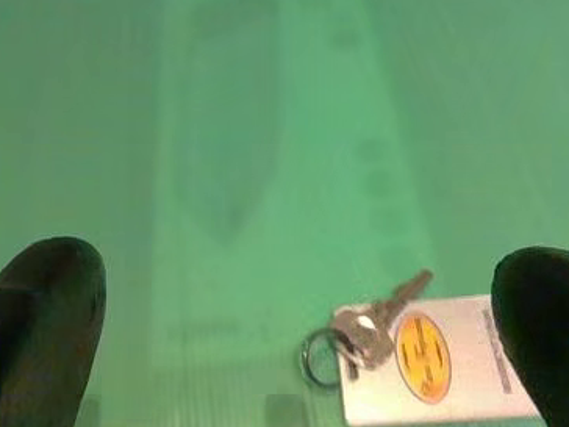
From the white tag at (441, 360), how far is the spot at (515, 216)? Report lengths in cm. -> 8.1 centimetres
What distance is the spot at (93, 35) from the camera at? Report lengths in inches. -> Maybe 15.4 inches.
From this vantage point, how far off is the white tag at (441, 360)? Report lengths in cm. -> 25.1 centimetres, roughly.
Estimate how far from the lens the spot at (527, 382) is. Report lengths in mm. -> Estimated at 95 millimetres.
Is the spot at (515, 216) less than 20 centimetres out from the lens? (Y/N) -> N
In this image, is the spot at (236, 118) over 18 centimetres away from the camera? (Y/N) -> Y
